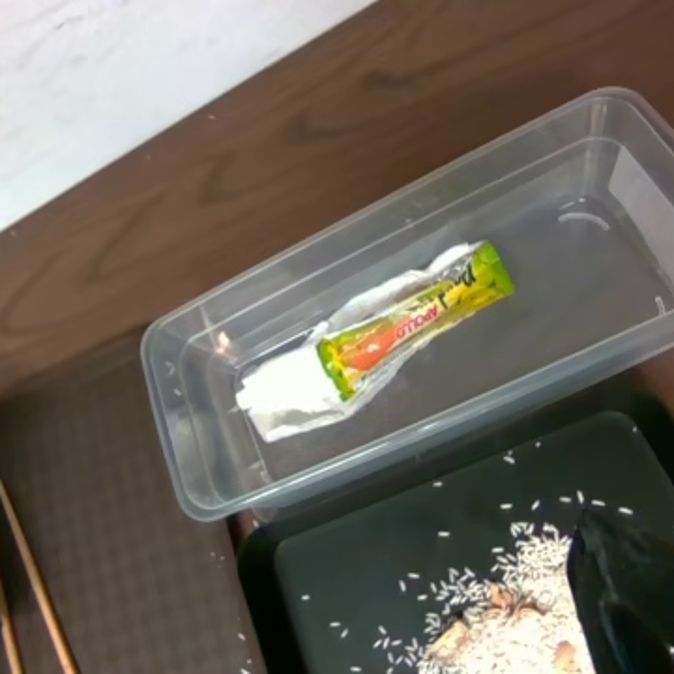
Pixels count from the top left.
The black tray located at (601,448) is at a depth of 36 cm.
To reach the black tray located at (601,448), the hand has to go right.
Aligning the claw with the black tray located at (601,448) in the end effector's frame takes 20 cm to the right and 14 cm down.
